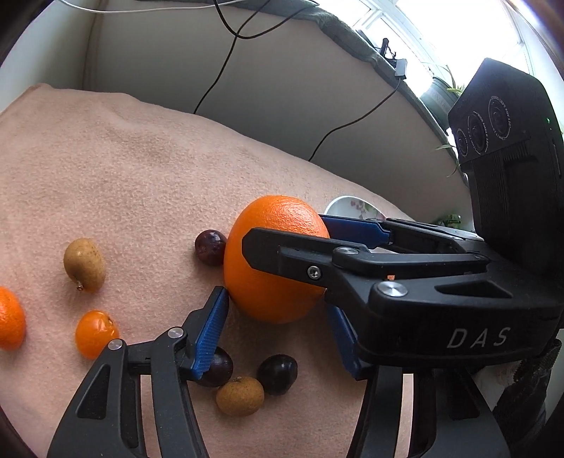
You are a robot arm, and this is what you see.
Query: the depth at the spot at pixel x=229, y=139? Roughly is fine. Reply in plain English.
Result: Measured from the camera, the spot at pixel x=229, y=139 is 21 centimetres away.
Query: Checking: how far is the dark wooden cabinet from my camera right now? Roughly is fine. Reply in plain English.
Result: There isn't a dark wooden cabinet in this view.
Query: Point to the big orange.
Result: x=275, y=296
